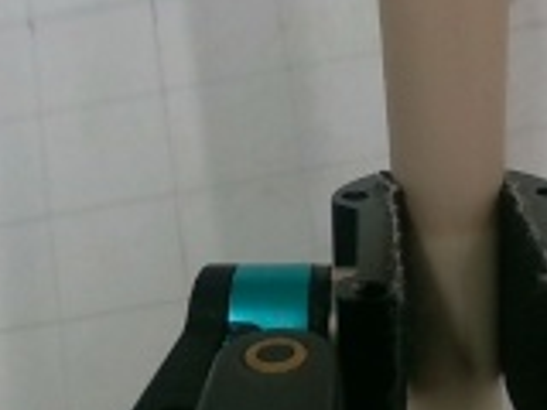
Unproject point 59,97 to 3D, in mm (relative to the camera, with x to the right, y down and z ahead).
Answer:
(-40, -21, 149)

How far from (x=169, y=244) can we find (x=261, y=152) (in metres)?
0.02

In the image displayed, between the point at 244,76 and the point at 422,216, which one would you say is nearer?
the point at 422,216

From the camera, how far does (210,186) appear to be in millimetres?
140

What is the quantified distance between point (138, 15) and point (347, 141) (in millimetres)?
49

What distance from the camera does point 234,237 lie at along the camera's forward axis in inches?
5.42

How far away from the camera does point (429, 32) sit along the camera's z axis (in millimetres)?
79

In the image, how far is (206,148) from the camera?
5.58 inches

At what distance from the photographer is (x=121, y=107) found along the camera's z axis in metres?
0.15

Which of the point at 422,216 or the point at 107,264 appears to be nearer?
the point at 422,216

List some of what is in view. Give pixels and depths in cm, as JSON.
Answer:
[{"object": "wooden handle", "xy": [439, 5], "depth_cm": 7.8}]

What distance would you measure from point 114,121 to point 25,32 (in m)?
0.03

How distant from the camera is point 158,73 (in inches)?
5.76

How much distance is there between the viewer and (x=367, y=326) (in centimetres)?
7.2

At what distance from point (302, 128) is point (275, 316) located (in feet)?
0.21

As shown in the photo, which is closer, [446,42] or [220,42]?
[446,42]

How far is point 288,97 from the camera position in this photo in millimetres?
141

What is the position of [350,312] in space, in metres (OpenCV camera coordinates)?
(0.008, 0.010, 0.072)
